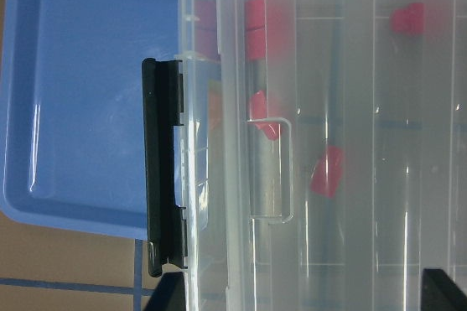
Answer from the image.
**The gripper tips — how far from the blue tray near 90,12?**
The gap between the jaw tips and the blue tray near 90,12 is about 44.4 centimeters.

**Determine the displacement, expressed in the gripper frame, that brings the fingertips to the black latch near 161,76.**
Measured from the fingertips in the gripper frame, the black latch near 161,76 lies 10.0 centimeters left, 9.1 centimeters up and 16.2 centimeters forward.

